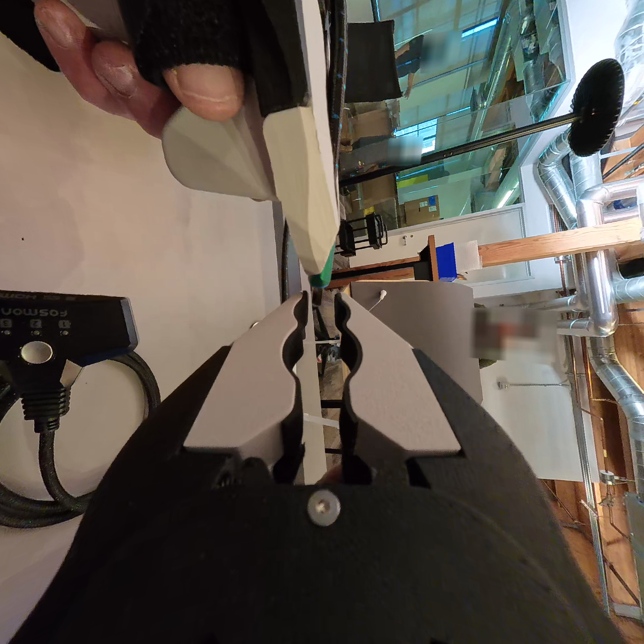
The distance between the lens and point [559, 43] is 2.7 meters.
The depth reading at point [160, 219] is 0.3 meters.
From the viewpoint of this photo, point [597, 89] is 1.3 meters away.
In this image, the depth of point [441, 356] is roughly 0.5 meters.
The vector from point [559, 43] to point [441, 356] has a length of 4.2 meters.
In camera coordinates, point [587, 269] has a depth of 2.5 meters.
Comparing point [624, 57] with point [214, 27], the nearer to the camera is point [214, 27].
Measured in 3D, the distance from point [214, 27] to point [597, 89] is 2.2 meters.
